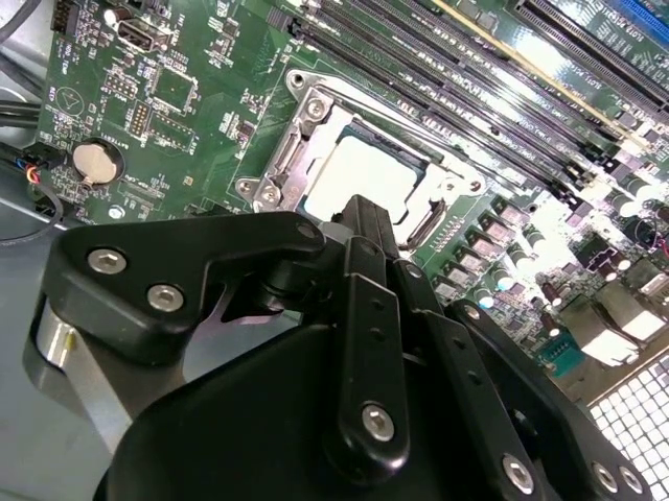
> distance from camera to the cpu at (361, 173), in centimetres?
18.8 centimetres, roughly.
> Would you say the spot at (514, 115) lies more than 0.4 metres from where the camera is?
No
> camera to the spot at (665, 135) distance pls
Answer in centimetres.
Depth: 18.1 centimetres.
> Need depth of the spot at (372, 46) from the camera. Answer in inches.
It's 6.5 inches away.
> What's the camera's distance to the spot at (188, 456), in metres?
Approximately 0.053 metres.
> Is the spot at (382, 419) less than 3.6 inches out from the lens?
Yes
